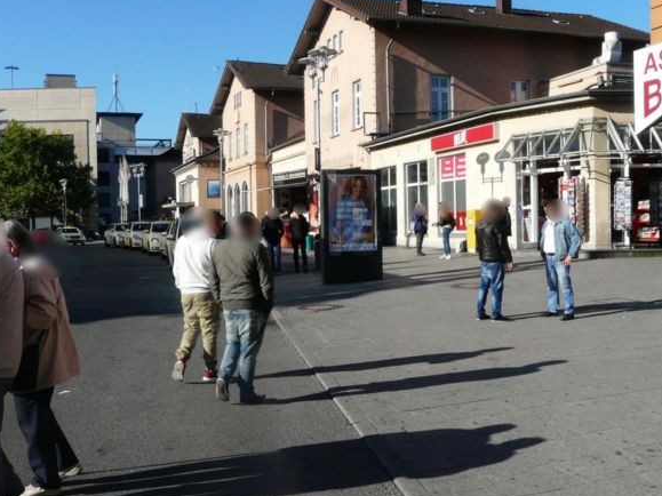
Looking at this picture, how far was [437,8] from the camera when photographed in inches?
1473

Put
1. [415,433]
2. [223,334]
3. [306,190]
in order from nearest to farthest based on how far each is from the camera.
1. [415,433]
2. [223,334]
3. [306,190]

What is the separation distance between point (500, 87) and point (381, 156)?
6487 millimetres

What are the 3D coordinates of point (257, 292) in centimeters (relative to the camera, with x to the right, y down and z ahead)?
(-63, 38, 736)

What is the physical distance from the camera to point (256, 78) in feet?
166

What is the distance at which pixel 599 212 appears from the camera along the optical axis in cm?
2238

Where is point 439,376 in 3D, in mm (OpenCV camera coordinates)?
(1056, 1252, 8390)

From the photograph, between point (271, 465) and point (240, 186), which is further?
point (240, 186)

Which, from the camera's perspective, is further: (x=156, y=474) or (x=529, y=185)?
(x=529, y=185)

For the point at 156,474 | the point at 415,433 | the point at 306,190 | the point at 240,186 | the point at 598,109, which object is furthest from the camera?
the point at 240,186

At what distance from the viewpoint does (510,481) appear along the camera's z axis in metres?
5.20

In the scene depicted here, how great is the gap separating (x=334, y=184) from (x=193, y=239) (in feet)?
31.7

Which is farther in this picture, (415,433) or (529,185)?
(529,185)

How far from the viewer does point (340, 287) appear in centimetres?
1793

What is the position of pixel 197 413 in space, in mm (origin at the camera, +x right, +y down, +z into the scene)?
(-1118, 1380, 7138)

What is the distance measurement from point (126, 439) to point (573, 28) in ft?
119

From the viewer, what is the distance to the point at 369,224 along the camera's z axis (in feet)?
59.7

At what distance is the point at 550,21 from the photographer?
39013mm

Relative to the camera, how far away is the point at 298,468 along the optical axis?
18.4ft

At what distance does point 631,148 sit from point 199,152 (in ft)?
164

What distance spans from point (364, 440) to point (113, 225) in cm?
4645

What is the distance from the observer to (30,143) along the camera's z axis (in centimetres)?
7489

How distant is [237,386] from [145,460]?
2.58 metres
